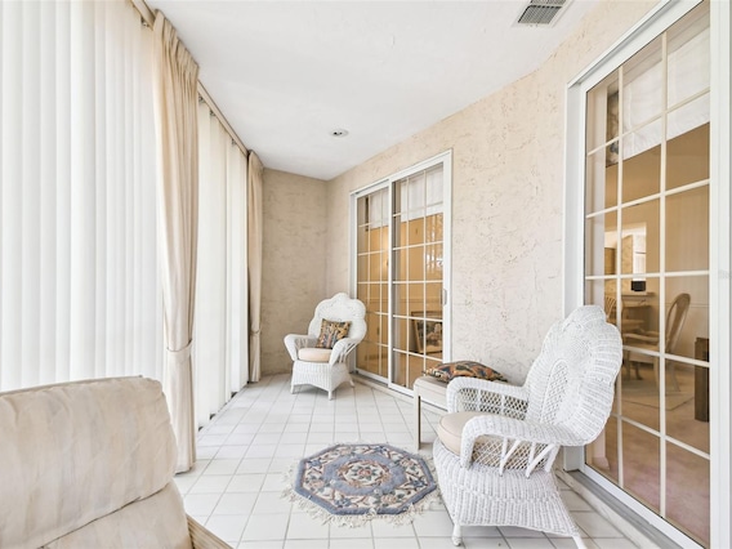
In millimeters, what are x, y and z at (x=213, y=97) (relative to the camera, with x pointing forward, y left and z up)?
(2826, 1294, 1497)

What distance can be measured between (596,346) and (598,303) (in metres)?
0.68

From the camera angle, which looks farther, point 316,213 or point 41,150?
point 316,213

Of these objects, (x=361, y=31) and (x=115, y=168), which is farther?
(x=361, y=31)

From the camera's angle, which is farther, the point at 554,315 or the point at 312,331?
the point at 312,331

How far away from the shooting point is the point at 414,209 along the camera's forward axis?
3821 mm

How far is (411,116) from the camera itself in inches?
127

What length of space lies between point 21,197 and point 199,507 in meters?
1.69

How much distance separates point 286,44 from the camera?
7.11 ft

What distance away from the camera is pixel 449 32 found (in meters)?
2.11

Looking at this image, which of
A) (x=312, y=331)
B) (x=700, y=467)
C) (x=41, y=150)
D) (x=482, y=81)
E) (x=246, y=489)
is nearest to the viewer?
(x=41, y=150)

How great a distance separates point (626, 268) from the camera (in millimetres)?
1882

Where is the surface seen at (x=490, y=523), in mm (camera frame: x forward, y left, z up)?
(1556, -554, -1117)

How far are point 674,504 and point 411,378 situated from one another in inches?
92.3

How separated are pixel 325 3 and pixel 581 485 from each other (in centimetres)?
306

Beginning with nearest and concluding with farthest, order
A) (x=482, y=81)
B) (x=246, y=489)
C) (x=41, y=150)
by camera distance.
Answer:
1. (x=41, y=150)
2. (x=246, y=489)
3. (x=482, y=81)

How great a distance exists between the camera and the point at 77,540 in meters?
0.76

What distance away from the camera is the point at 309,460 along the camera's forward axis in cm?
230

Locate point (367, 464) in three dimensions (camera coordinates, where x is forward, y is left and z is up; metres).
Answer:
(2.25, -0.01, -1.25)

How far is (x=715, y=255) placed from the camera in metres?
1.35

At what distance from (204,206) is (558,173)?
2.71 m

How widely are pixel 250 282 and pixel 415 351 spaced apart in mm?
2129

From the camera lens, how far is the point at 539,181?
2.42m
